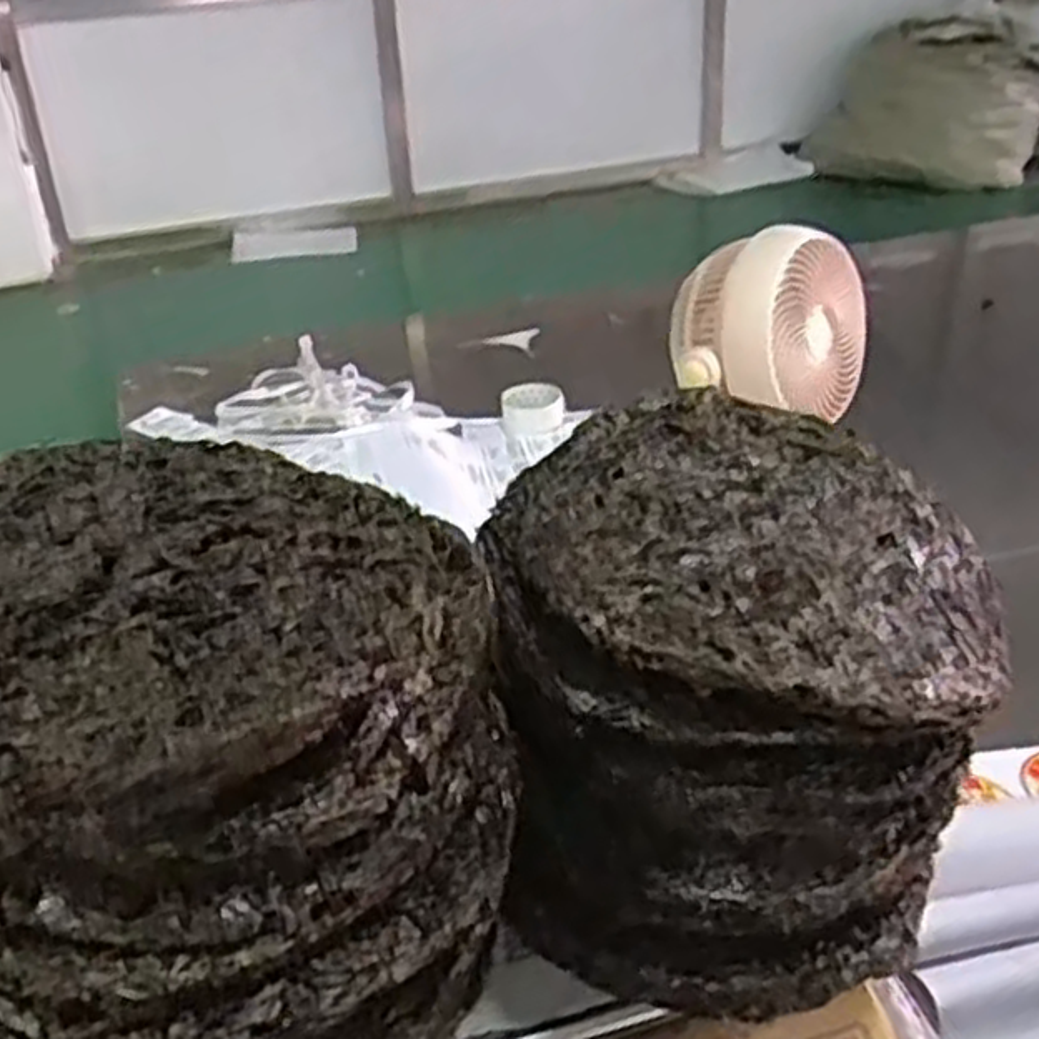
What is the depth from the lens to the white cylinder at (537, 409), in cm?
157.4
